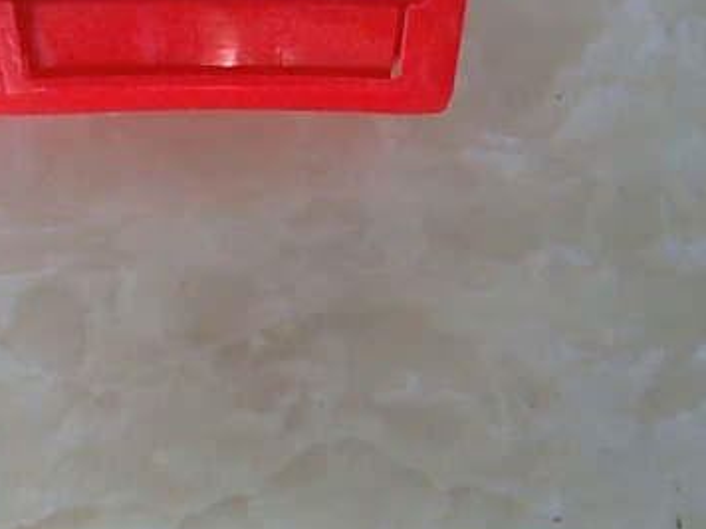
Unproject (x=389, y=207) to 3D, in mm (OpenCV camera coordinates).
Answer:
(10, -16, 225)

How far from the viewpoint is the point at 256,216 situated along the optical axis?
21.9cm

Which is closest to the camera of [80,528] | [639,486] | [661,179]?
[80,528]

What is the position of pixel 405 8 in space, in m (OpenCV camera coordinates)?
(0.012, -0.060, 0.192)

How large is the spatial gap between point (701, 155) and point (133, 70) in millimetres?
167

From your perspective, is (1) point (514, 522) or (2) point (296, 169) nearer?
(1) point (514, 522)

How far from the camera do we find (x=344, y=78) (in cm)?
19.8

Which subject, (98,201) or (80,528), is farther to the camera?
(98,201)

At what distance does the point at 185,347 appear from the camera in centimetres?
20.3

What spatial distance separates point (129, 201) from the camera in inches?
8.50

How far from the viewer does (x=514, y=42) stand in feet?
0.822

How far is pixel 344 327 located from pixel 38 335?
0.081 meters

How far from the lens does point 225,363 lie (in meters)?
0.203

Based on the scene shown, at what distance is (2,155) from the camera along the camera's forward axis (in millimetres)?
216

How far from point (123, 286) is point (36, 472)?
53 millimetres

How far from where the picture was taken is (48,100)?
188mm

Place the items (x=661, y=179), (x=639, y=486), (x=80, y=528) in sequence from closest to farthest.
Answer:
(x=80, y=528), (x=639, y=486), (x=661, y=179)

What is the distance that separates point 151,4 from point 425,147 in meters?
0.088

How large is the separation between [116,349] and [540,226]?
0.405 feet

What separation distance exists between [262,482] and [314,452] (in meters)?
0.015

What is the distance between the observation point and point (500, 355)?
0.214 m

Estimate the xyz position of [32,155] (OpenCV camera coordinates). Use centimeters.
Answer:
(-9.0, -3.1, 21.7)

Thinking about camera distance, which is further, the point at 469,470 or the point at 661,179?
the point at 661,179
